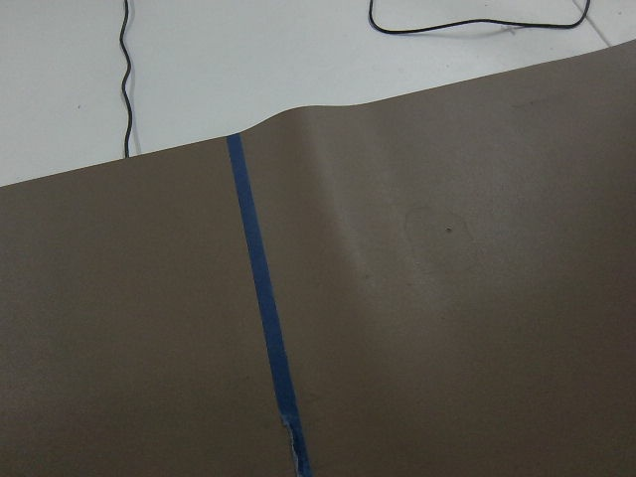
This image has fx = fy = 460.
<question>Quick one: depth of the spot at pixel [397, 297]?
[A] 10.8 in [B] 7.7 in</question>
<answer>A</answer>
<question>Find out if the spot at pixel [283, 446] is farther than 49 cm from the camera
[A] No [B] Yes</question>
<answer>A</answer>
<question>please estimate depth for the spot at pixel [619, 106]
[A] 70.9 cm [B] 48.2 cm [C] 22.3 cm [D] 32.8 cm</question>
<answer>D</answer>
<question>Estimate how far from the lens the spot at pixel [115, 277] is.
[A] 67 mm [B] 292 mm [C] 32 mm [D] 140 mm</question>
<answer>B</answer>
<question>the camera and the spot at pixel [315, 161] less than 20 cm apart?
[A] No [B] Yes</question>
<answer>A</answer>
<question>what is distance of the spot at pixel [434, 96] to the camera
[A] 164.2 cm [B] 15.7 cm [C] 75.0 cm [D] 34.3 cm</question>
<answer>D</answer>
